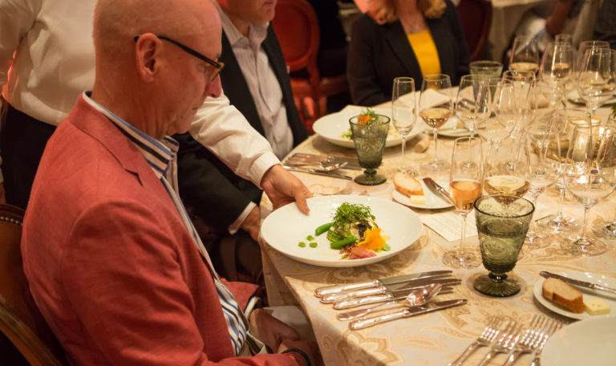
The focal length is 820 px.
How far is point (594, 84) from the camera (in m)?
1.791
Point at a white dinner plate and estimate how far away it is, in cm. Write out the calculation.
Position in the image: (323, 213)
Endpoints: (262, 233), (421, 225)
Apparent size = sqrt((421 - 262)**2 + (233 - 225)**2) = 159 px
Real size ~ 29.4 cm
Depth = focal length * real size / apparent size = 820 * 29.4 / 159 = 151.6 cm
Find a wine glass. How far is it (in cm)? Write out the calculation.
Position in the image: (465, 195)
Endpoints: (460, 267), (468, 137)
Apparent size = sqrt((468 - 460)**2 + (267 - 137)**2) = 130 px
Real size ~ 22.2 cm
Depth = focal length * real size / apparent size = 820 * 22.2 / 130 = 140.0 cm
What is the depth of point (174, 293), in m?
1.164
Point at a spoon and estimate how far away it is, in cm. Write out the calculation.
Position in the image: (408, 302)
Endpoints: (336, 317), (442, 287)
Apparent size = sqrt((442 - 336)**2 + (317 - 287)**2) = 110 px
Real size ~ 17.0 cm
Depth = focal length * real size / apparent size = 820 * 17.0 / 110 = 126.7 cm
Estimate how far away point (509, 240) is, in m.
1.256
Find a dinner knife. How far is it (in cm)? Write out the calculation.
Position in the image: (378, 282)
Endpoints: (314, 293), (452, 272)
Apparent size = sqrt((452 - 314)**2 + (293 - 272)**2) = 140 px
Real size ~ 22.4 cm
Depth = focal length * real size / apparent size = 820 * 22.4 / 140 = 131.2 cm
